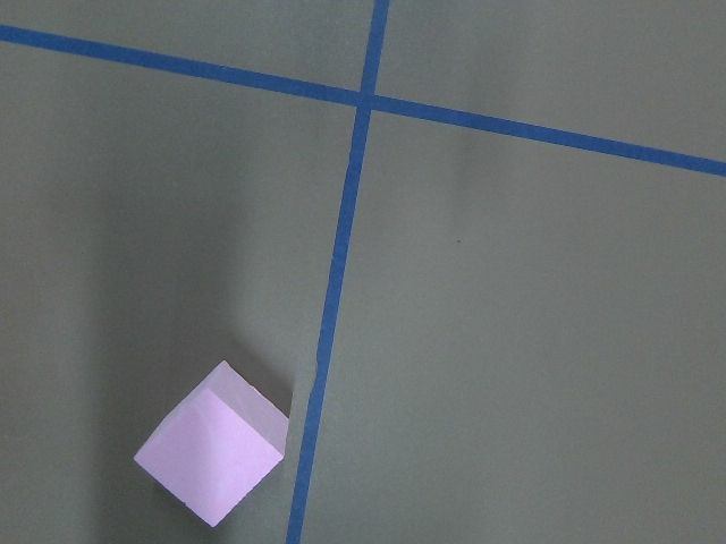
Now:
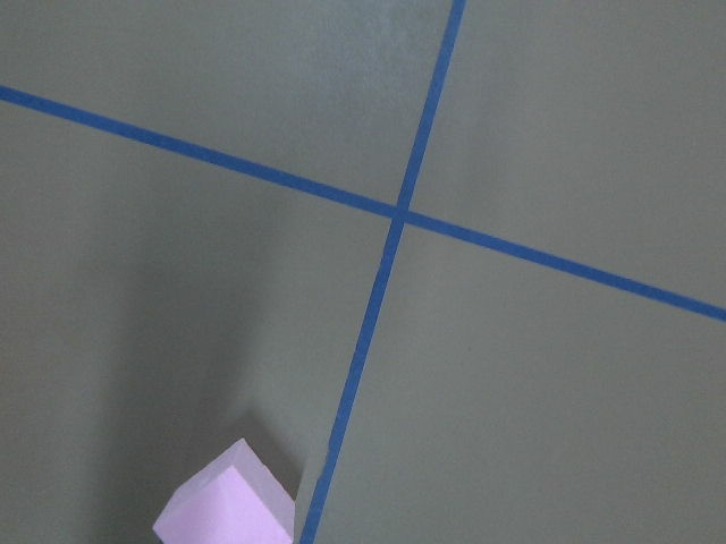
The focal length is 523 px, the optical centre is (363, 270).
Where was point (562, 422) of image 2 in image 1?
[563, 308]
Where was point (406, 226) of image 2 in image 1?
[373, 112]
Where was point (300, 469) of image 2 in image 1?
[290, 386]
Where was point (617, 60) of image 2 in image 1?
out of view
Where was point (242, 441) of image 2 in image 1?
[224, 363]
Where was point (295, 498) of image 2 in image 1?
[288, 414]
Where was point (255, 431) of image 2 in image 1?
[238, 353]
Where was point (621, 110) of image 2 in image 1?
out of view
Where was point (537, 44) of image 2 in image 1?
out of view
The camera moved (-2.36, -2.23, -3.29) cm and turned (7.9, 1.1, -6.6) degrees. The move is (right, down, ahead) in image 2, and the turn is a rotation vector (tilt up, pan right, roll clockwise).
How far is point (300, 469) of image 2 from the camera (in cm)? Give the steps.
In image 1: (290, 386)
Lens distortion: small
Corrected for the turn = (290, 386) rotated by (-7.9, -1.1, 6.6) degrees = (259, 455)
Parallax in x = 259 - 300 = -41 px
Pixels from centre = 259 - 363 = -104 px
Depth = (focal length × move right - pixels from centre × move ahead) / parallax = (523 × (-2.36) - (-104) × (-3.29)) / (-41) = (-1234.28 - 342.16) / (-41) = -1576.44 / (-41) = 38.4 cm
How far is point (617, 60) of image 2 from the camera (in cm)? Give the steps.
In image 1: out of view, so can't triangulate
Depth by eye ≈ 43.1 cm
